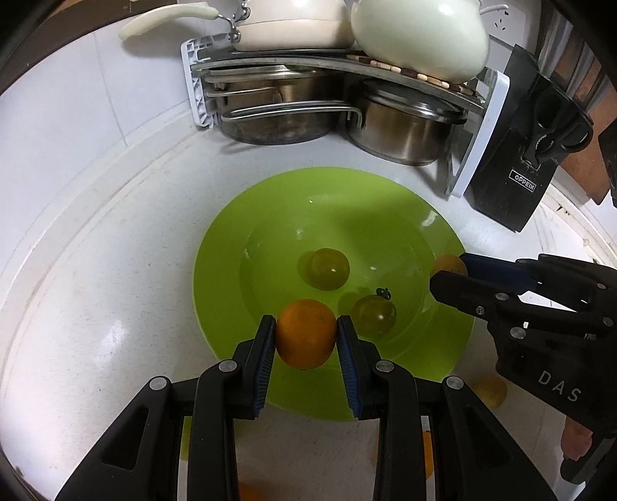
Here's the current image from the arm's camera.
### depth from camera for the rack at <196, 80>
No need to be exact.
Roughly 25 centimetres from the viewpoint.

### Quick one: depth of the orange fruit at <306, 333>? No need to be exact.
It's about 10 centimetres away.

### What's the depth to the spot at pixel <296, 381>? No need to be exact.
About 12 centimetres from the camera.

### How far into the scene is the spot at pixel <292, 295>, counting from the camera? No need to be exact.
Roughly 17 centimetres.

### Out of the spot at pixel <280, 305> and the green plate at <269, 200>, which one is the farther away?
The green plate at <269, 200>, I'd say.

